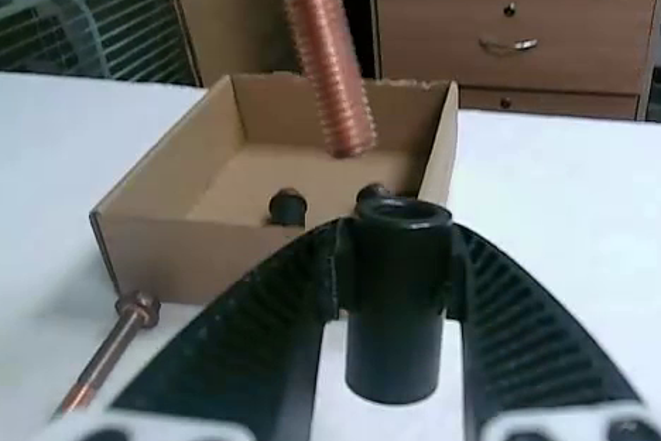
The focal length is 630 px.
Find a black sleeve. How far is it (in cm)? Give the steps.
Pixel: (397, 293)
Edges: (379, 403), (403, 197)
Span in pixels = sqrt((403 - 379)^2 + (403 - 197)^2) = 207 px
Actual span: about 4.2 cm
Distance from the camera = focal length * actual span / span in pixels = 630 * 4.2 / 207 = 12.8 cm
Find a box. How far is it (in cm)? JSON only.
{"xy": [194, 181], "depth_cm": 36.8}
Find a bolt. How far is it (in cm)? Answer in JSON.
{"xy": [311, 12], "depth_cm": 10.2}
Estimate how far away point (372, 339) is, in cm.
12.6
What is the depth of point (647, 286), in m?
0.306
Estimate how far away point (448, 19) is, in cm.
116.6
